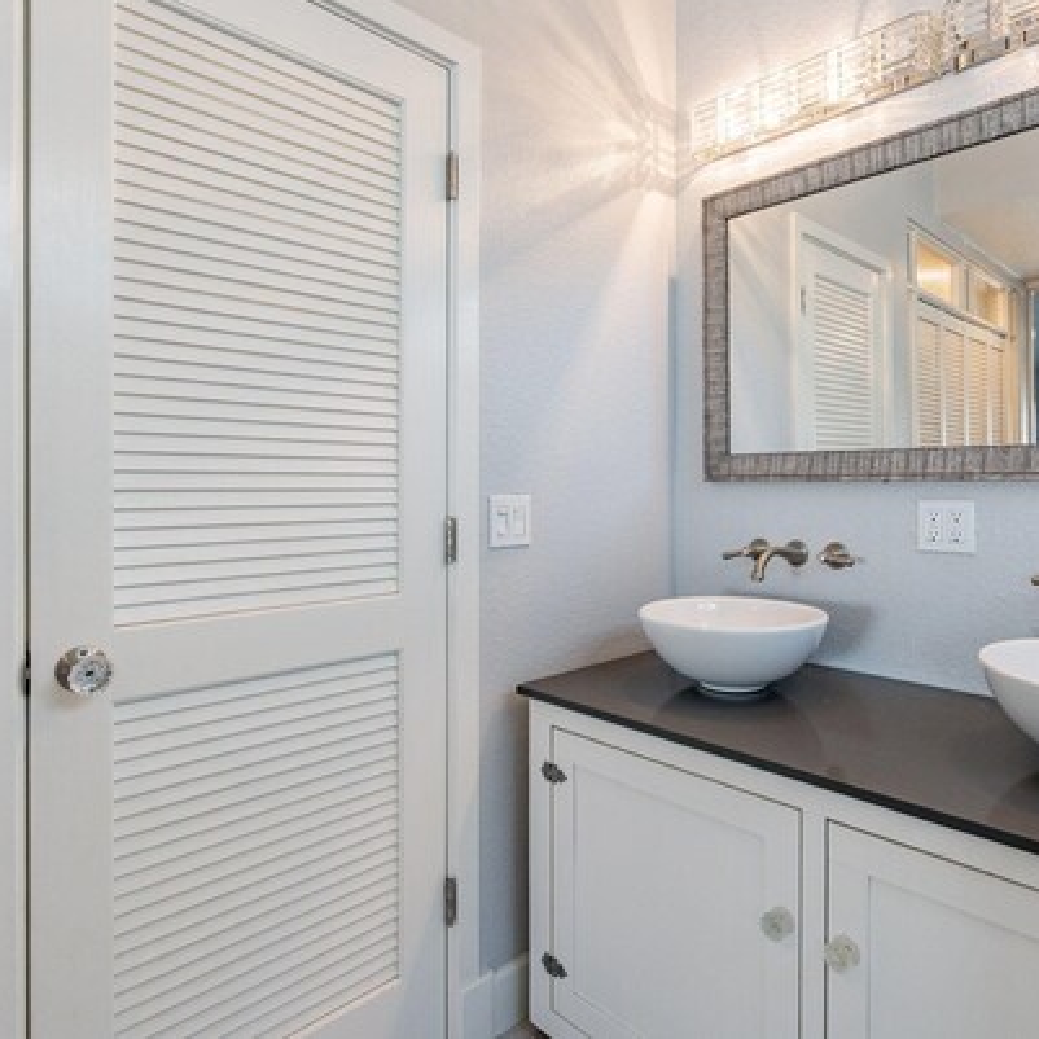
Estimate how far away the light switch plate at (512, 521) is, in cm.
162.7
